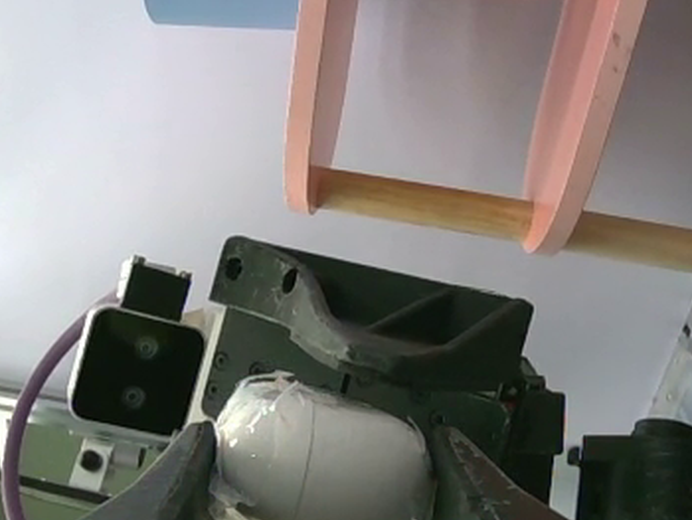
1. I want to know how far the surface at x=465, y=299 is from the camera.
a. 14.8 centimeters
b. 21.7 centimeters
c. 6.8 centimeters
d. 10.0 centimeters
b. 21.7 centimeters
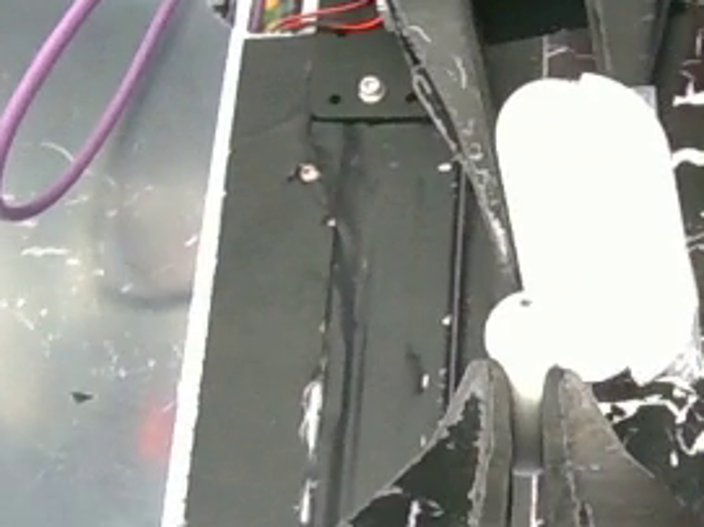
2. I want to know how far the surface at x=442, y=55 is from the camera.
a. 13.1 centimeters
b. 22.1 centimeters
b. 22.1 centimeters
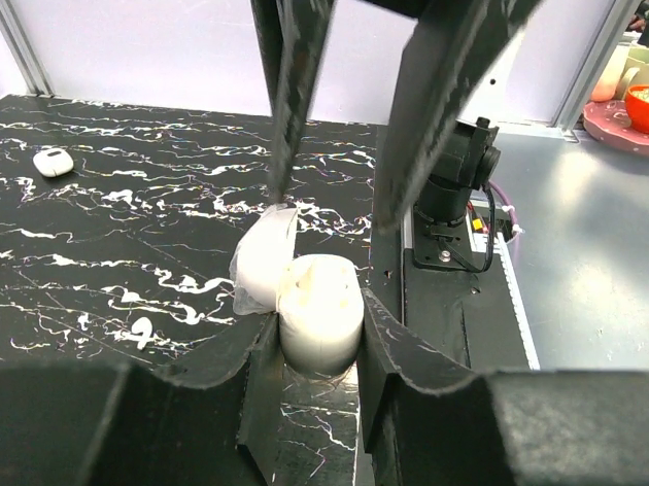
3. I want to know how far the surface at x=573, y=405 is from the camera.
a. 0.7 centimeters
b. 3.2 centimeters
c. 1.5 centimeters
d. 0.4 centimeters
b. 3.2 centimeters
